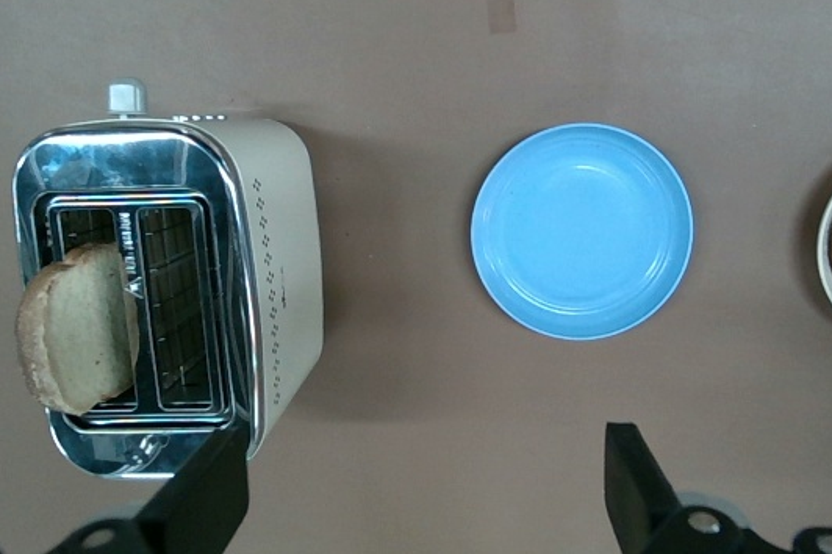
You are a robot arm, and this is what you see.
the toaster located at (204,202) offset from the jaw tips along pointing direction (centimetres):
22
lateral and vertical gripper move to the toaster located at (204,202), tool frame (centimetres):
left 16 and up 5
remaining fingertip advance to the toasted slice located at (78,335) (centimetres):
21
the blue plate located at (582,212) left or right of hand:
right
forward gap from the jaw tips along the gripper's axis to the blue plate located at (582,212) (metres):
0.39
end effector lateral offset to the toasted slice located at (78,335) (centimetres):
left 23
